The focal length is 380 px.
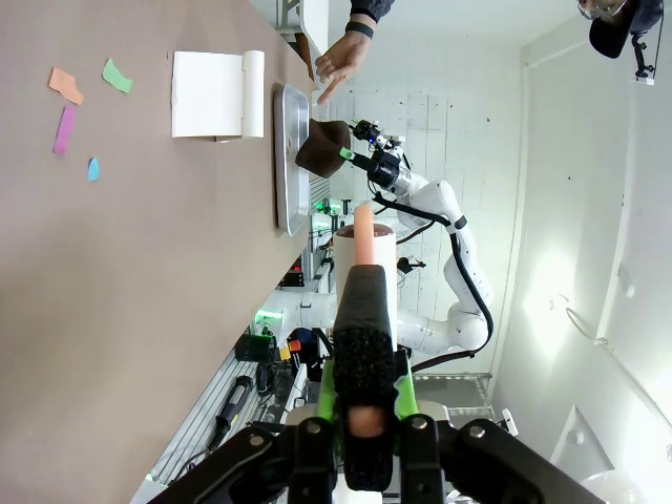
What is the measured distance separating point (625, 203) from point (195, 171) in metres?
2.548

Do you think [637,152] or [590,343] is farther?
[590,343]

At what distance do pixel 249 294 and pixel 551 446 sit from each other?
3112 mm

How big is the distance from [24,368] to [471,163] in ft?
13.406

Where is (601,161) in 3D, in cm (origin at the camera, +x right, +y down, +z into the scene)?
(191.0, -69.6, 222.4)

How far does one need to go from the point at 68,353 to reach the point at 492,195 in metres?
4.102

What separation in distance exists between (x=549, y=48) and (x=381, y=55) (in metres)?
1.746

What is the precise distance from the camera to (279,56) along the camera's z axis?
2.653 feet

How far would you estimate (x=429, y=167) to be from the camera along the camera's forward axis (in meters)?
3.884

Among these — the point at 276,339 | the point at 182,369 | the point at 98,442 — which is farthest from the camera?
the point at 276,339

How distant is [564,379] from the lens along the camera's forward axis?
2.587m

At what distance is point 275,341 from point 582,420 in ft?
8.118

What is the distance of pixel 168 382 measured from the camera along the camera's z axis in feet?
1.304

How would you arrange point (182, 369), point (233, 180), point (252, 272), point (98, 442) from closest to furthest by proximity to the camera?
point (98, 442), point (182, 369), point (233, 180), point (252, 272)

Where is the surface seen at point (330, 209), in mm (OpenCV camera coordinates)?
(-41, -336, 2638)

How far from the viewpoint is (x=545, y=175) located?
3152mm

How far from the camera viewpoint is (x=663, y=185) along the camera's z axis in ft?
5.135

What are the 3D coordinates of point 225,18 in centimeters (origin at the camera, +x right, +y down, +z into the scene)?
(-16.9, -36.6, 48.7)

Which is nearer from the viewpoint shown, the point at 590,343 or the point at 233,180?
the point at 233,180

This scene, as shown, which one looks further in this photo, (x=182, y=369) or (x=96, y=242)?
(x=182, y=369)

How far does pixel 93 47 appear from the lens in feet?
0.773

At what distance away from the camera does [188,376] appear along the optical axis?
446mm

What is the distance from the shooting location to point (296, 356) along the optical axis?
1431 millimetres
